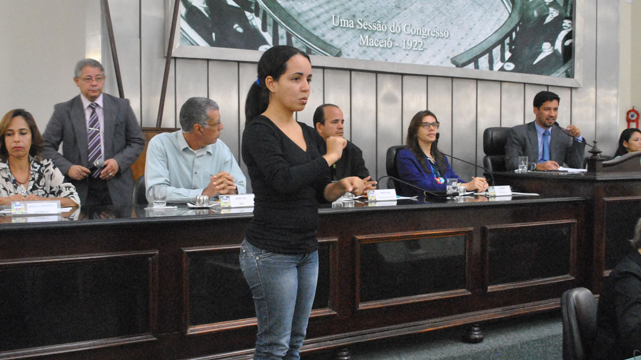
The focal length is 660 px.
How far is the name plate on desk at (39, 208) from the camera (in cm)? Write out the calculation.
Endpoints: (11, 208), (61, 206)
Real size ≈ 17.7 cm
Apparent size = sqrt((61 - 11)^2 + (208 - 206)^2) = 50 px
Depth = focal length * real size / apparent size = 660 * 17.7 / 50 = 233.6 cm
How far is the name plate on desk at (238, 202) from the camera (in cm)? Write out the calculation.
Endpoints: (219, 201), (254, 200)
Real size ≈ 13.0 cm
Apparent size = sqrt((254 - 219)^2 + (201 - 200)^2) = 35 px
Depth = focal length * real size / apparent size = 660 * 13.0 / 35 = 245.1 cm
